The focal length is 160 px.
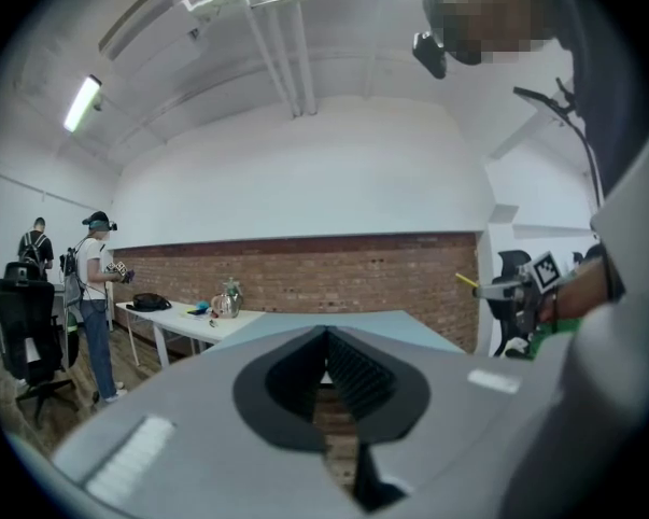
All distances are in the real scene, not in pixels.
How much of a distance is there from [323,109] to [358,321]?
2063 millimetres

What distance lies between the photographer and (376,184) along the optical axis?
1.26 metres

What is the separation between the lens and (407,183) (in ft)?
4.09

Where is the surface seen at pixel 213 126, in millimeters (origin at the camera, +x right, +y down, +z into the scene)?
(-1381, -1641, 1424)

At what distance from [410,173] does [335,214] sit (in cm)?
79.0

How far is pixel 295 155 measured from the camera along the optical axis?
1.32 meters

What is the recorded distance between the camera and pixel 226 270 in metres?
1.44

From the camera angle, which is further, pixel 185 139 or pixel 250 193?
pixel 185 139

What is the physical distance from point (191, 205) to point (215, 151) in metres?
0.66

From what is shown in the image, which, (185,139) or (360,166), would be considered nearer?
(360,166)

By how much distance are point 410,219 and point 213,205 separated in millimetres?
1797

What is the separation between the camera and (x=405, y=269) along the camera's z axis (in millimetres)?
1350

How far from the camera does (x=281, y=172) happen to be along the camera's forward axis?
132.1 cm

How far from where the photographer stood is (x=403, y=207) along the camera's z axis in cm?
124.1

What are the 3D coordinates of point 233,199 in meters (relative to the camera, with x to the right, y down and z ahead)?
(-0.848, -0.549, 1.339)

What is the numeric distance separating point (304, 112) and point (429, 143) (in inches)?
52.82

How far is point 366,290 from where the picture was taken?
1.36 m

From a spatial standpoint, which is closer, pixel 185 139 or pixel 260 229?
pixel 260 229

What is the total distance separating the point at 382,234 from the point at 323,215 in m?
0.50

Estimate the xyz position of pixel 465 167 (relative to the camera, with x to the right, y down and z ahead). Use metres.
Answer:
(1.451, -0.921, 1.221)

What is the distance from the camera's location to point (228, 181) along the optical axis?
1355mm
